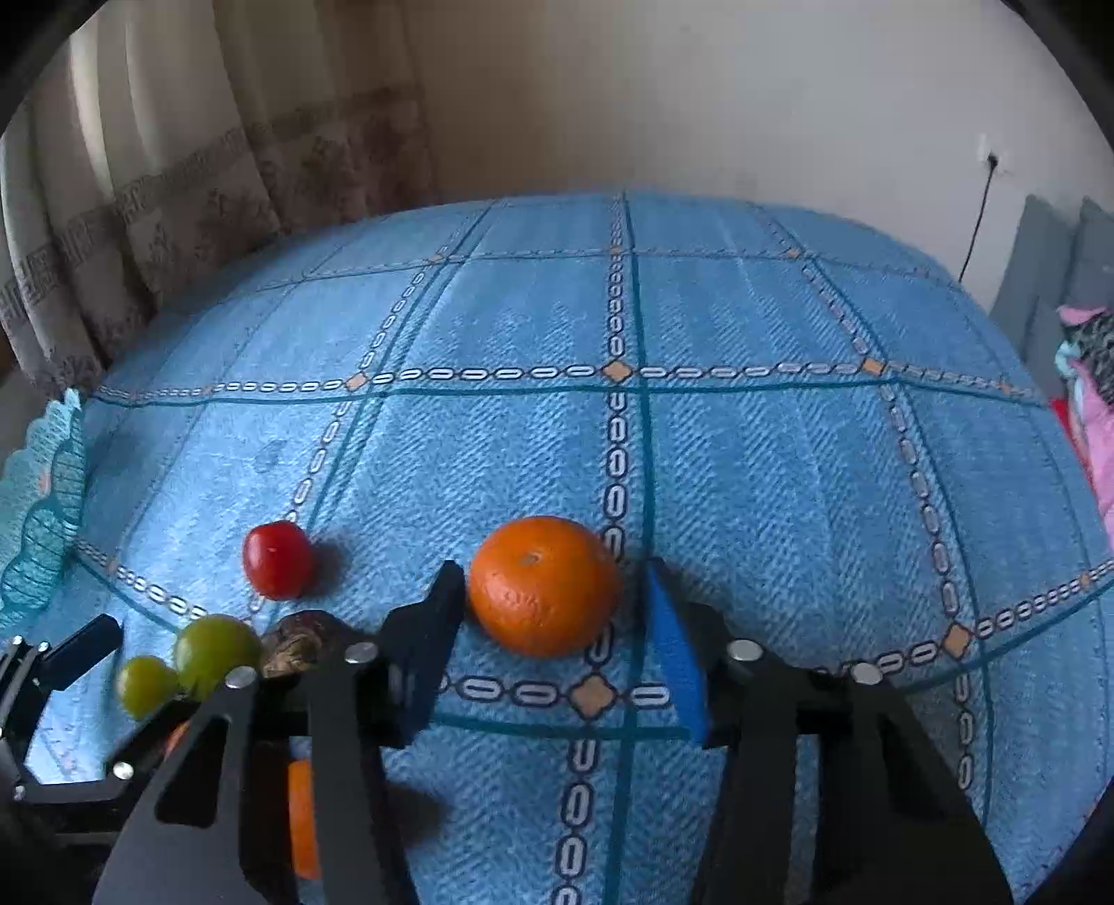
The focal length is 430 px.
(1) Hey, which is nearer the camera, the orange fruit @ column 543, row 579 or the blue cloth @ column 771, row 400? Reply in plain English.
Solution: That's the orange fruit.
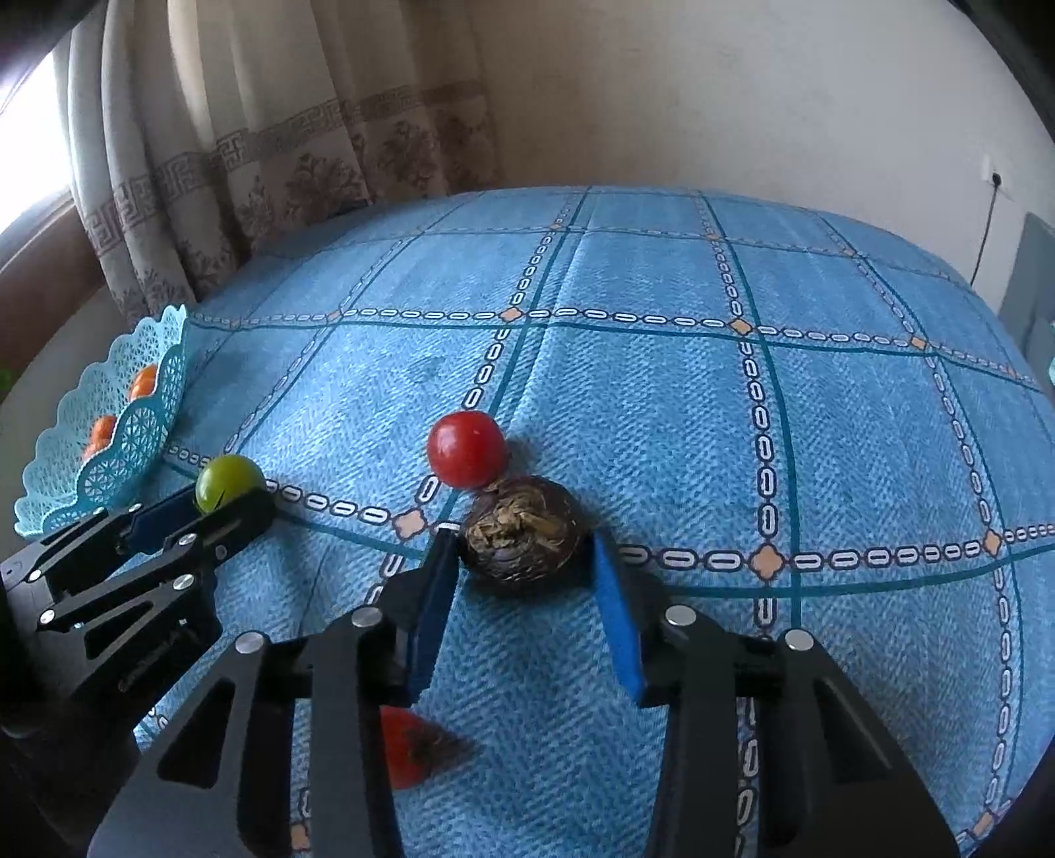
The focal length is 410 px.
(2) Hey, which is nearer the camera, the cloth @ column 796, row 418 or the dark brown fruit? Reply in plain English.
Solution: That's the dark brown fruit.
